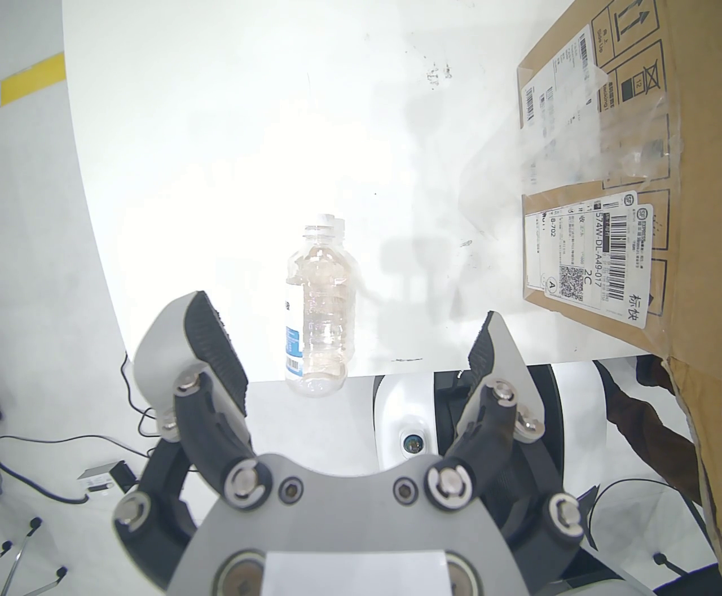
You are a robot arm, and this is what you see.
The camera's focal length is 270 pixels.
Query: What distance separates the box located at column 637, row 141 from the camera? Reply in plain English.
Result: The camera is 13.9 centimetres from the box located at column 637, row 141.
Query: what depth is the spot at column 525, row 143 at
Reply in plain English.
Result: Around 25.9 centimetres.
Query: Give the depth of the spot at column 485, row 459 relative to the camera. Reply in plain English.
Result: The depth is 6.7 centimetres.
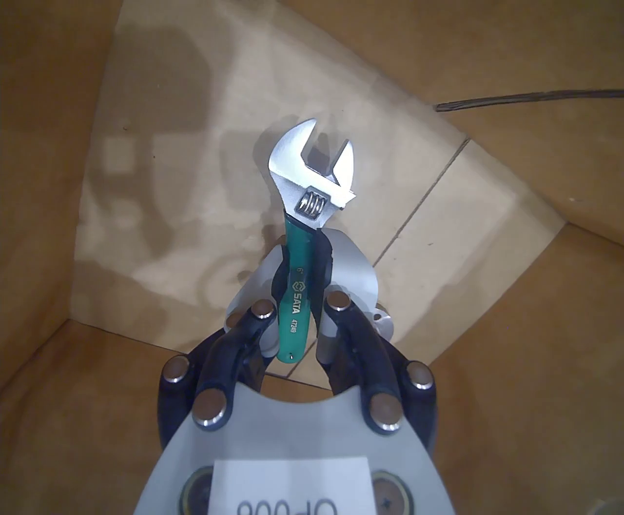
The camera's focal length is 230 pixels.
Query: What distance separates the adjustable wrench located at column 312, row 174 from the camera? Reply in plain English.
Result: The camera is 10.5 centimetres from the adjustable wrench located at column 312, row 174.
Query: what depth is the spot at column 325, row 143 at
Reply in plain English.
Result: Around 12.3 centimetres.
Query: Give the depth of the spot at column 421, row 302 relative to the camera. Reply in plain English.
Result: The depth is 17.7 centimetres.
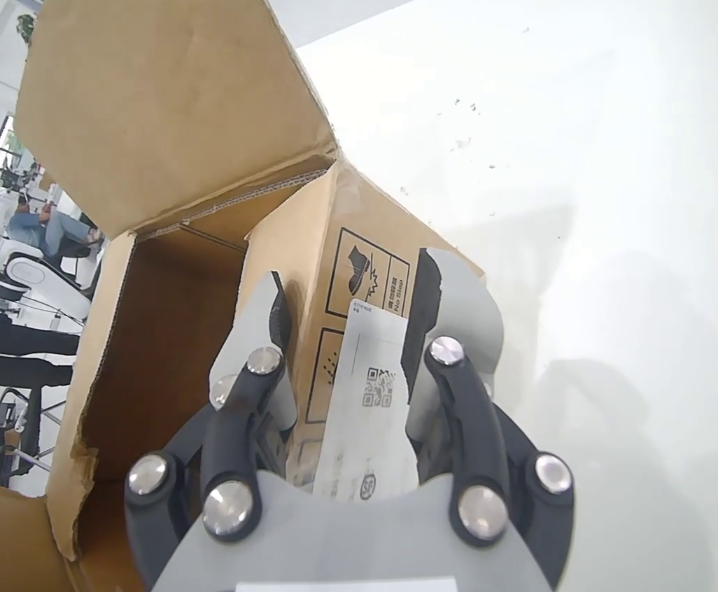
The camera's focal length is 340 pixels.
Query: What distance separates the spot at column 3, row 201 from the camera? Reply in plain English.
Result: The camera is 149.0 centimetres from the spot at column 3, row 201.
Query: what depth is the spot at column 12, row 269 at
Reply in plain English.
Result: Around 169.2 centimetres.
Query: Give the depth of the spot at column 19, row 453 relative to the camera. Reply in plain English.
Result: The depth is 198.2 centimetres.
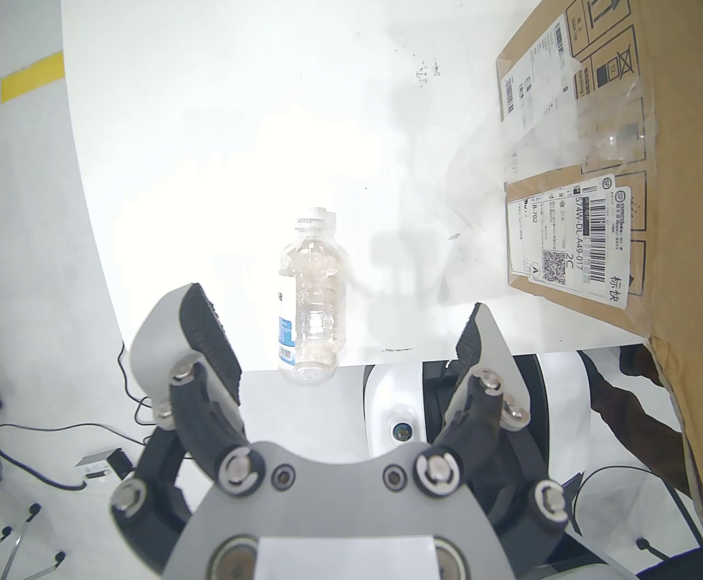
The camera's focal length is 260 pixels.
Query: What distance separates the spot at column 427, row 117 from the camera? Reply in plain English.
Result: The camera is 26.5 centimetres from the spot at column 427, row 117.
Query: what depth is the spot at column 431, row 216 at
Reply in plain English.
Result: Around 28.5 centimetres.
Query: Give the depth of the spot at column 229, row 239 relative to the camera. Reply in plain English.
Result: The depth is 30.5 centimetres.
